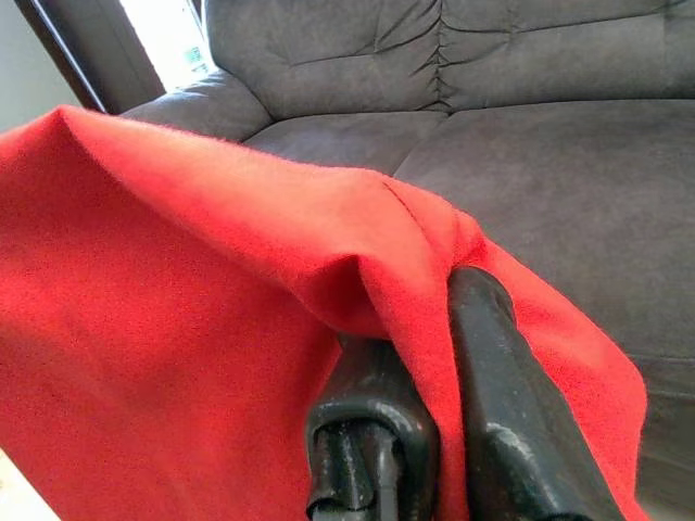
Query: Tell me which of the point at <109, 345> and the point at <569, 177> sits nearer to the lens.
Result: the point at <109, 345>
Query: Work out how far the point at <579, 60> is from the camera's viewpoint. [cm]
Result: 74.4 centimetres
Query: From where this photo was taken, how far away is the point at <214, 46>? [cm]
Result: 116.0 centimetres
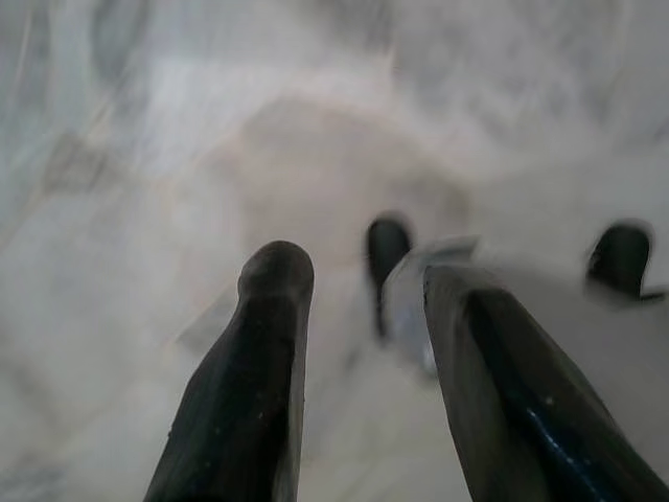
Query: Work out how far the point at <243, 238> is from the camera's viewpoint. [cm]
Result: 61.6 centimetres
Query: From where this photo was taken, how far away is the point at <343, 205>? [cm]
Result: 60.8 centimetres
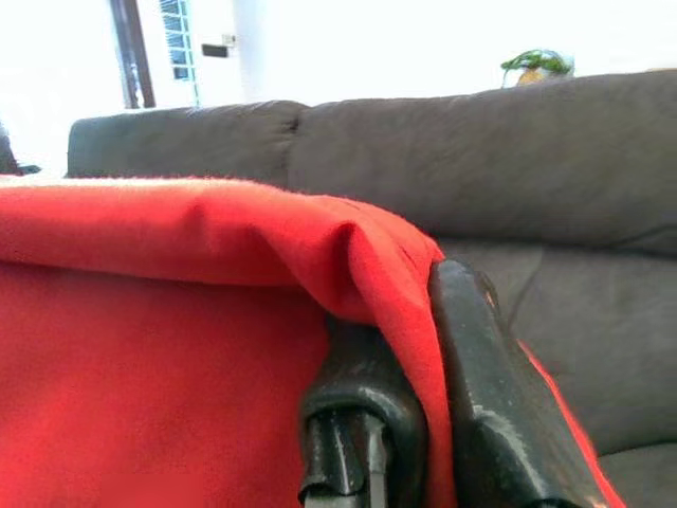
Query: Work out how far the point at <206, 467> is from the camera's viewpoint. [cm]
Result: 8.8 centimetres
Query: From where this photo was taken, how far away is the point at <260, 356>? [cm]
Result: 8.9 centimetres
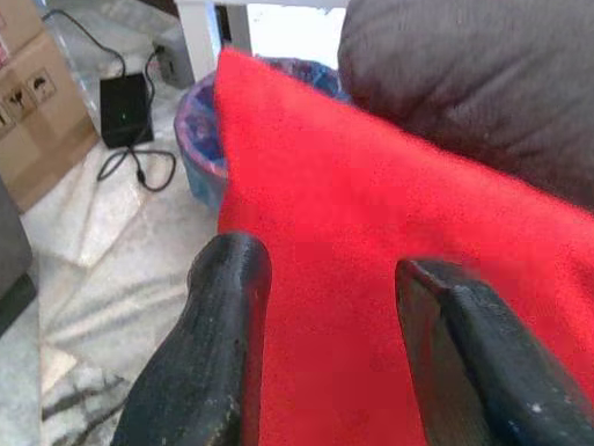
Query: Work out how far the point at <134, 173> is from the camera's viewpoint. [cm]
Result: 93.1 centimetres
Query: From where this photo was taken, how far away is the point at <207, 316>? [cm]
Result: 6.8 centimetres
